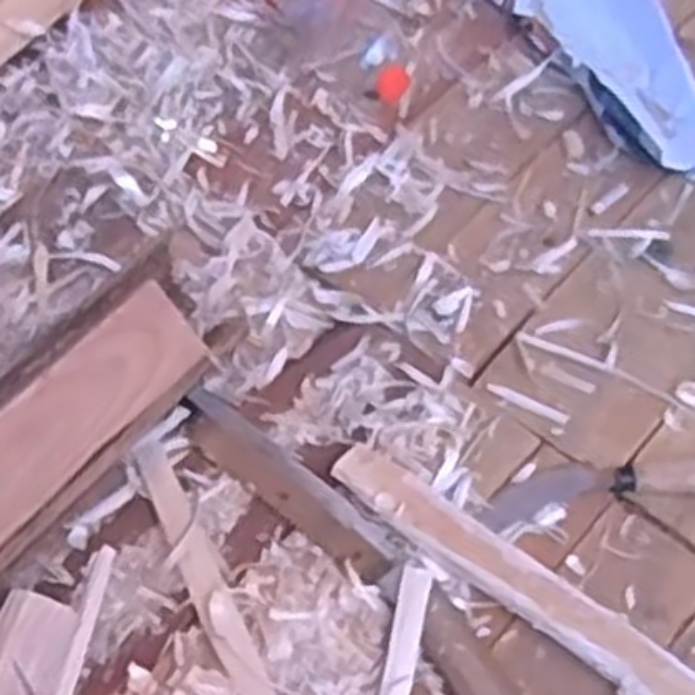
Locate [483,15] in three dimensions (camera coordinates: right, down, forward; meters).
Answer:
(0.116, -0.279, 1.048)

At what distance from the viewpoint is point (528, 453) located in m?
0.796

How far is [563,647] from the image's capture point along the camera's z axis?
0.719 metres

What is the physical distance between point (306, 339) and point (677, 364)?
265 millimetres

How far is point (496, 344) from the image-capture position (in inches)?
33.76

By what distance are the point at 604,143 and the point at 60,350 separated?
1.566 feet

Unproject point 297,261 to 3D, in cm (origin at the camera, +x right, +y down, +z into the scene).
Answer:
(-3.6, -6.1, 88.4)

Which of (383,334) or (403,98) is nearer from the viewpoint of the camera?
(383,334)

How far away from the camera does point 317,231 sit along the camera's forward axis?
0.899 m

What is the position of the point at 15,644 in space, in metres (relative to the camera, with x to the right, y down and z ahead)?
(-0.186, 0.168, 0.669)

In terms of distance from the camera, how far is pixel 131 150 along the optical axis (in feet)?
3.043

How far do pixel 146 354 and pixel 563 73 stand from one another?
17.36 inches

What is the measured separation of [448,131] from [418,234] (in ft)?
0.356

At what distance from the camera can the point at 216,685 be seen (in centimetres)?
68.7

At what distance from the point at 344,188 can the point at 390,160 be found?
45 mm

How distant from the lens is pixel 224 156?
937 millimetres

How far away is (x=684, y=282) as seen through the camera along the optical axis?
89.2 centimetres

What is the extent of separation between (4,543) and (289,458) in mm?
186

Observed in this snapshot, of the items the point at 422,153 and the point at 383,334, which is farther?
the point at 422,153

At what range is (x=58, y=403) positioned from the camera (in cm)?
73.1
